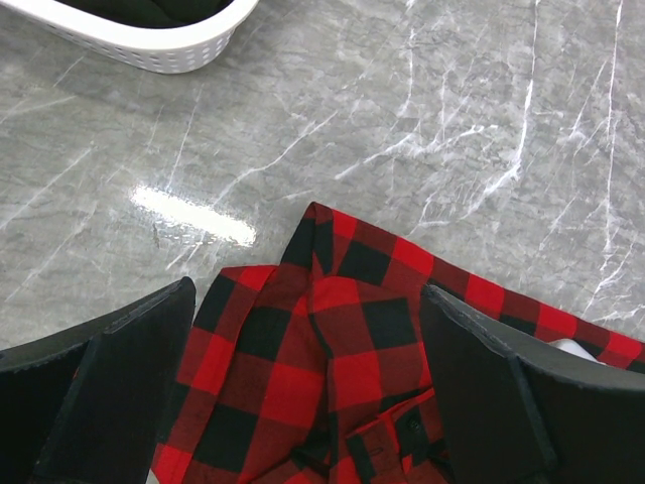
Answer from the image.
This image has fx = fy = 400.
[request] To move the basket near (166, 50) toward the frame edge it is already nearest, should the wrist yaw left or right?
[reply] Right.
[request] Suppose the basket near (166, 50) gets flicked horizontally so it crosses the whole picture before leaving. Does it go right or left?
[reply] Right.
